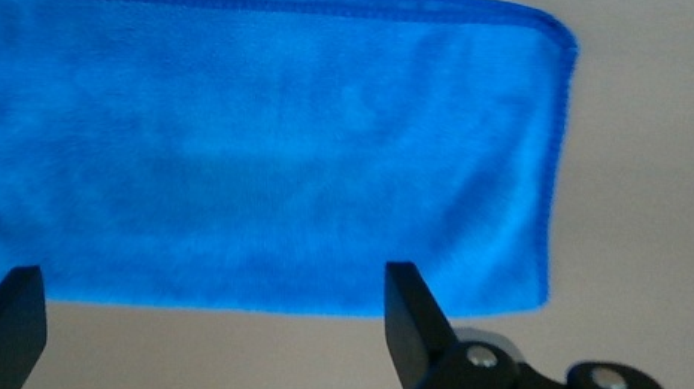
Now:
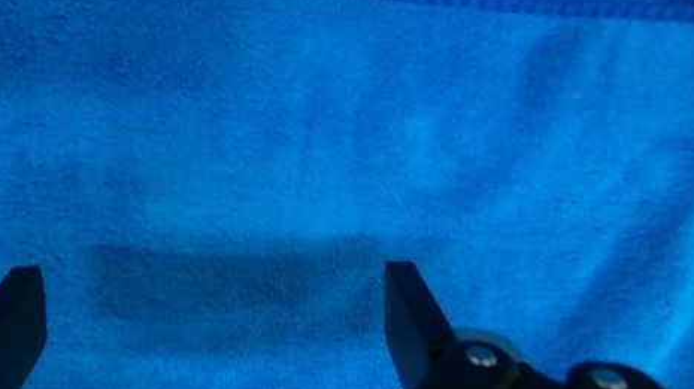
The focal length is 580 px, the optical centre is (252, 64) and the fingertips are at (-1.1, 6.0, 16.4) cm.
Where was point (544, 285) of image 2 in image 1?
[431, 190]
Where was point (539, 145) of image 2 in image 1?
[424, 102]
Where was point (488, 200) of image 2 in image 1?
[394, 137]
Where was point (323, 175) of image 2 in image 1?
[291, 123]
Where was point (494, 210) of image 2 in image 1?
[398, 143]
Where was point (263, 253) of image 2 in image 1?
[255, 172]
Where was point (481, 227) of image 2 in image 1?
[390, 154]
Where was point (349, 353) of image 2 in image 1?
[311, 236]
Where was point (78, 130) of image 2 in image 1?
[140, 97]
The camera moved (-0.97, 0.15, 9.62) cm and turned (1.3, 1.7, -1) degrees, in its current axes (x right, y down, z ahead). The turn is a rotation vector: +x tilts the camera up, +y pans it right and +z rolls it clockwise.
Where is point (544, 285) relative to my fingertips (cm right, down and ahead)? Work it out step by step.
Same point in image 1: (431, 190)
Lens distortion: small
With the camera's turn undone = (431, 190) rotated by (-1.3, -1.7, 1) degrees = (411, 206)
Shift in x = 411 - 544 = -133 px
Pixels from centre = 411 - 252 = 159 px
Depth = (focal length · move right - pixels from centre · move ahead) / shift = (580 · (-0.97) - 159 · 9.62) / (-133) = (-562.6 - 1529.58) / (-133) = -2092.18 / (-133) = 15.7 cm
Right of the camera ≈ 8.0 cm
Down from the camera ≈ 6.1 cm
Offset = (right, down, depth) - fingertips = (8.0, 6.1, 15.7) - (-1.1, 6.0, 16.4) = (9.1, 0.1, -0.7) cm
Between the fingers? no
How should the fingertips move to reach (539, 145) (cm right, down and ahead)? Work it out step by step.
Same point in image 1: (424, 102)
Lens distortion: small
With the camera's turn undone = (424, 102) rotated by (-1.3, -1.7, 1) degrees = (405, 118)
Shift in x = 405 - 539 = -134 px
Pixels from centre = 405 - 252 = 153 px
Depth = (focal length · move right - pixels from centre · move ahead) / shift = (580 · (-0.97) - 153 · 9.62) / (-134) = (-562.6 - 1471.86) / (-134) = -2034.46 / (-134) = 15.2 cm
Right of the camera = (x - centre x) · depth / focal length = (539 - 252) · 15.2 / 580 = 7.5 cm
Down from the camera = (y - centre y) · depth / focal length = (145 - 64) · 15.2 / 580 = 2.1 cm
Offset = (right, down, depth) - fingertips = (7.5, 2.1, 15.2) - (-1.1, 6.0, 16.4) = (8.6, -3.9, -1.2) cm
Between the fingers? no
